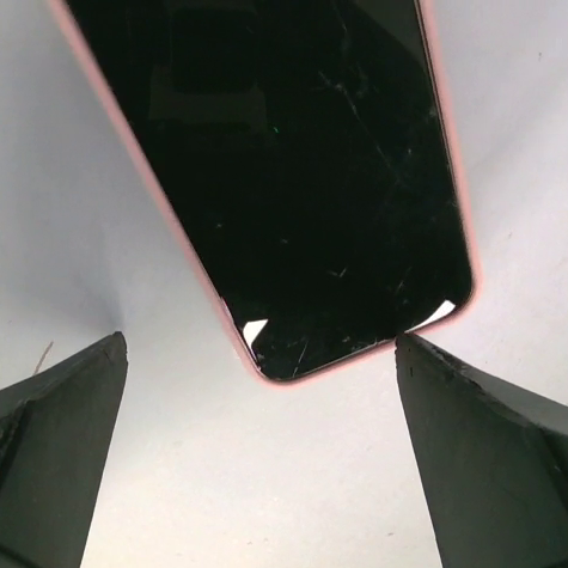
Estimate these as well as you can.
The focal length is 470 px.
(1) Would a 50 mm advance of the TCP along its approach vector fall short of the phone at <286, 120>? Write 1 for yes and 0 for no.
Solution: 0
